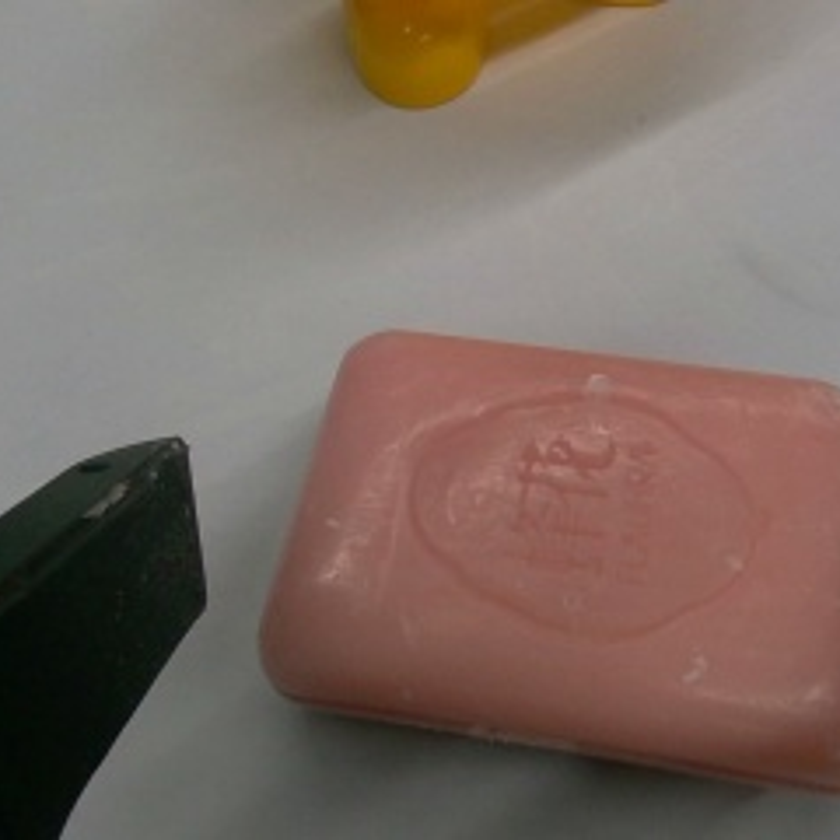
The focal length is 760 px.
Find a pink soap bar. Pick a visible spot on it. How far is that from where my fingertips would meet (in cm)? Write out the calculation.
Where the fingertips would meet: at (558, 471), depth ≈ 11.4 cm
Pink soap bar: at (579, 575), depth ≈ 9.5 cm
Forward = object depth - fingertip depth = 9.5 - 11.4 = -1.9 cm
Right of the fingertips ≈ 0.1 cm
Down from the fingertips ≈ 1.2 cm
Straight-line distance = √(forward² + right² + down²) = √((-1.9)² + 0.1² + 1.2²) = 2.2 cm
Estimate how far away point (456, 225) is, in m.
0.16
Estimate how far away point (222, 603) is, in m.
0.12
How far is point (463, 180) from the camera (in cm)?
16.2
